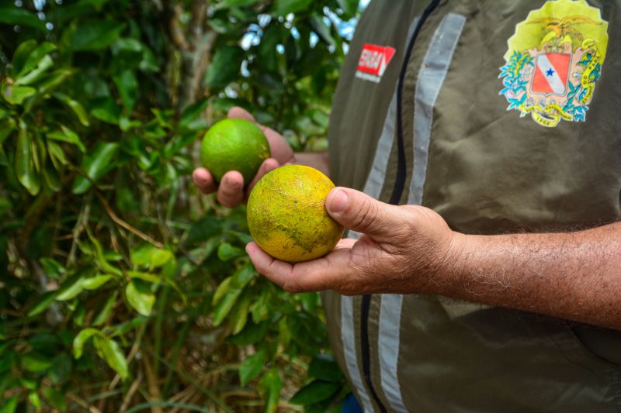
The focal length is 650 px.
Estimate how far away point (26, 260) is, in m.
0.793
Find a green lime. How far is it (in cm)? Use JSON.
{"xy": [234, 148], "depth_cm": 65.5}
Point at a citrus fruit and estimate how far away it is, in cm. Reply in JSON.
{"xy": [293, 214], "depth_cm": 50.6}
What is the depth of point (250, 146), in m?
0.663
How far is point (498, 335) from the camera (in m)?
0.500
